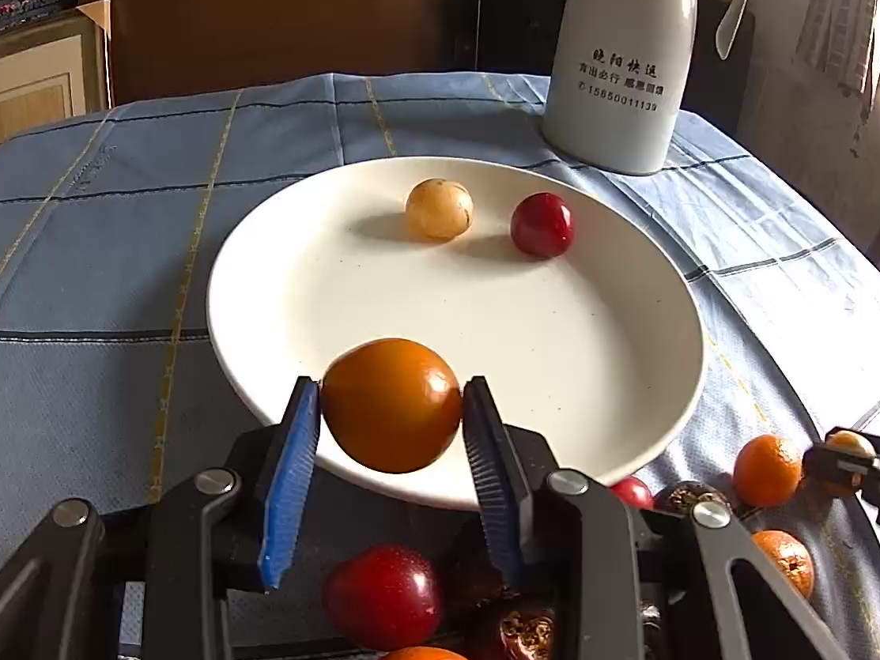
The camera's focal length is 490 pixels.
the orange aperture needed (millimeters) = 34
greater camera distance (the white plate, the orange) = white plate
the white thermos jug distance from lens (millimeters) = 350
